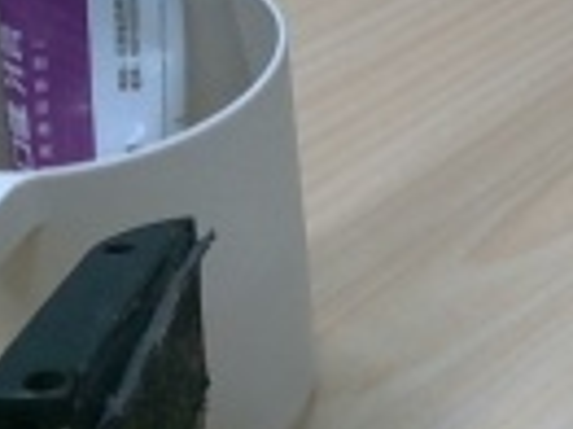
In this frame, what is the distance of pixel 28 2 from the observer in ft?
0.609

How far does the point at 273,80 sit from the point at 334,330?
0.102m

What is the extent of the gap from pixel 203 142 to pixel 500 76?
0.683ft

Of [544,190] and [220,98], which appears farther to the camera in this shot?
[544,190]

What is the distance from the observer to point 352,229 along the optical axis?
0.284 metres

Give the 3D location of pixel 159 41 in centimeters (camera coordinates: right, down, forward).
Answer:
(-2.5, -3.5, 19.4)

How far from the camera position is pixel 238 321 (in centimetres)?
18.8

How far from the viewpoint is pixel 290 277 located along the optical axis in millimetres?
199

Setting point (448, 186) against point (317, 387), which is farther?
point (448, 186)

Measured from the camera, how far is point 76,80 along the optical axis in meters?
0.191

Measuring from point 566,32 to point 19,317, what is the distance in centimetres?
25.7

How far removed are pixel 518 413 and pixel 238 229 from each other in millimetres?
97

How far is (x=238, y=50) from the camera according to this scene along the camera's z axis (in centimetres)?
20.5

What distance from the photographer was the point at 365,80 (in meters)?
0.345

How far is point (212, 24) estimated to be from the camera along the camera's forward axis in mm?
206

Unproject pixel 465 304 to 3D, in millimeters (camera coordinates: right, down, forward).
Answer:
(50, 25, 258)

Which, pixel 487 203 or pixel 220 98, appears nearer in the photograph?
pixel 220 98

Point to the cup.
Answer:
(220, 251)
